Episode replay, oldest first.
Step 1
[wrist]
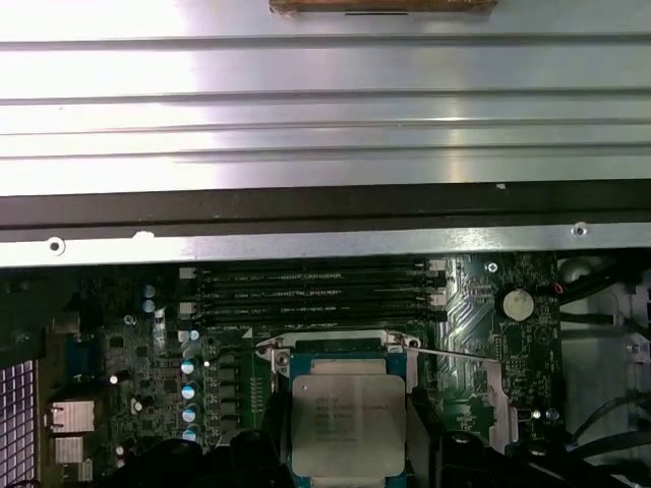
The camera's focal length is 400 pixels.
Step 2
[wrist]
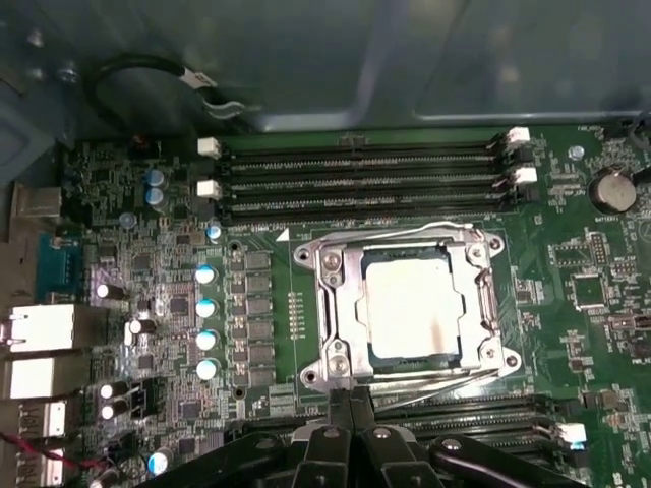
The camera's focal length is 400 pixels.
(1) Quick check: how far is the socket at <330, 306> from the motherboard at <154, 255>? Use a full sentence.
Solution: Going straight from the socket at <330, 306> to the motherboard at <154, 255> covers 8.7 cm.
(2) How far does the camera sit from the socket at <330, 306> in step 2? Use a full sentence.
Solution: The socket at <330, 306> in step 2 appears at a camera distance of 18.5 cm.
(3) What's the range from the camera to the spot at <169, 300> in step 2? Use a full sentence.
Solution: From where the picture was taken, the spot at <169, 300> in step 2 is about 18.6 cm away.
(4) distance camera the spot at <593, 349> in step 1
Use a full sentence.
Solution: The spot at <593, 349> in step 1 lies at roughly 27.2 cm from the camera.
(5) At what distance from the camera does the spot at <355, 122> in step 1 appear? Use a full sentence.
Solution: From the look of it, the spot at <355, 122> in step 1 is 27.9 cm from the camera.
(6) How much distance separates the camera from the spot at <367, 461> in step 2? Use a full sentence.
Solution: The distance from the camera to the spot at <367, 461> in step 2 is 9.9 cm.
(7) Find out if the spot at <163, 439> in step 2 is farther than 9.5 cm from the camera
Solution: yep
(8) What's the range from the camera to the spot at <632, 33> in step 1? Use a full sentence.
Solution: From where the picture was taken, the spot at <632, 33> in step 1 is about 28.2 cm away.
